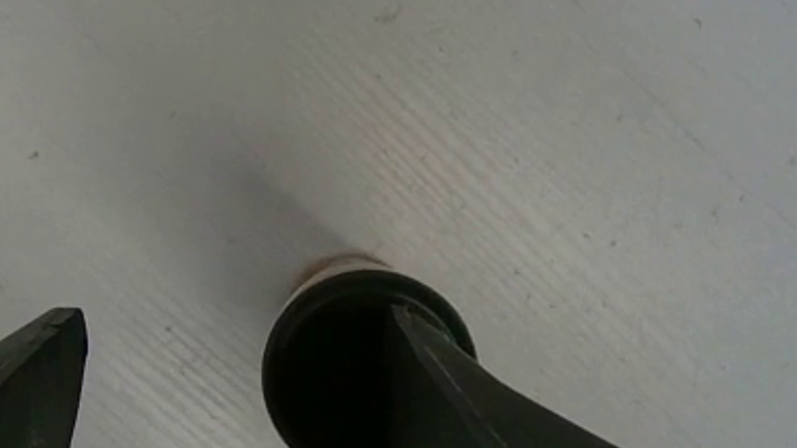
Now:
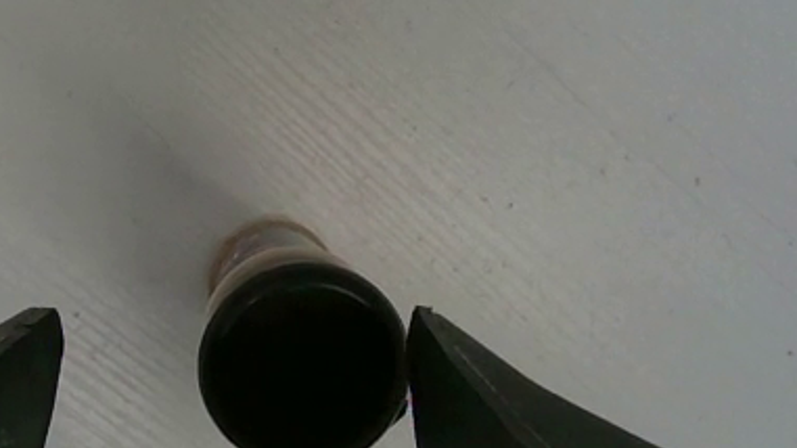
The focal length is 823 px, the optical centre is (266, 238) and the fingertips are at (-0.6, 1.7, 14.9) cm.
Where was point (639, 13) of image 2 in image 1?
[761, 49]
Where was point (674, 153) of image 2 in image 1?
[794, 197]
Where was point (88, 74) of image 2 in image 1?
[192, 94]
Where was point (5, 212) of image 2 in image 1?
[105, 225]
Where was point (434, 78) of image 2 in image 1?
[539, 110]
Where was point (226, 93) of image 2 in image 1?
[326, 117]
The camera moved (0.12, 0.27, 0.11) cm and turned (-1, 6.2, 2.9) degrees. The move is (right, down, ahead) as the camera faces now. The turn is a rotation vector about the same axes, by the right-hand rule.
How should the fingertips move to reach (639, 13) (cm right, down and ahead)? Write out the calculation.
Same point in image 1: (761, 49)
Lens distortion: small
With the camera's turn undone = (761, 49) rotated by (1, -6.2, -2.9) degrees = (639, 23)
Parallax in y = 23 - 13 = 10 px
Pixels from centre = 23 - 238 = -215 px
Depth = (focal length * move down - pixels from centre * move ahead) / parallax = (823 * 0.27 - (-215) * 0.11) / 10 = (222.21 - (-23.65)) / 10 = 245.86 / 10 = 24.6 cm
Right of the camera: about 11.3 cm
Down from the camera: about -6.8 cm
Offset = (right, down, depth) - fingertips = (11.3, -6.8, 24.6) - (-0.6, 1.7, 14.9) = (11.9, -8.5, 9.7) cm
If I closed now, would that point be between the fingertips? no
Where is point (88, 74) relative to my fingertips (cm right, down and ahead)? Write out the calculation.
Same point in image 1: (192, 94)
Lens distortion: small
With the camera's turn undone = (192, 94) rotated by (1, -6.2, -2.9) degrees = (93, 83)
Parallax in y = 83 - 74 = 9 px, too small to triangulate
Depth: about 24.7 cm
Right of the camera = (x - centre x) * depth / focal length = (88 - 266) * 24.7 / 823 = -5.3 cm
Down from the camera = (y - centre y) * depth / focal length = (74 - 238) * 24.7 / 823 = -4.9 cm
Offset = (right, down, depth) - fingertips = (-5.3, -4.9, 24.7) - (-0.6, 1.7, 14.9) = (-4.7, -6.6, 9.8) cm
If I closed now, would that point be between the fingertips? no
